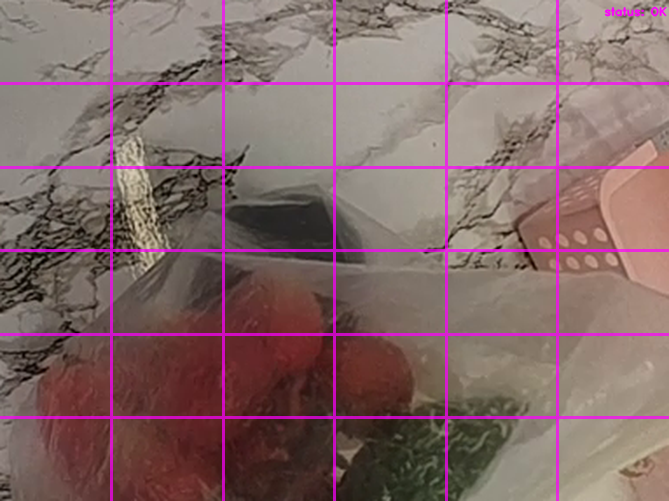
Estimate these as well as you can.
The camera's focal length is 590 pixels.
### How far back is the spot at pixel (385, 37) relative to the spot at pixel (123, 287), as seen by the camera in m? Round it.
0.07 meters

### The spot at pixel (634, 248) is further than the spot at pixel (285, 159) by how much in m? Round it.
0.08 meters

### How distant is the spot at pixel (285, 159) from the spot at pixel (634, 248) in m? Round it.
0.26 meters

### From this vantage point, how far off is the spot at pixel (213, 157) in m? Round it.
0.29 meters

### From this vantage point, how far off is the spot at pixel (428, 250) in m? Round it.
0.33 meters

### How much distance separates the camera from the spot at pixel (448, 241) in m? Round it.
0.33 meters

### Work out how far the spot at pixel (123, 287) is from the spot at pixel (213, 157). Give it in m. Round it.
0.08 meters

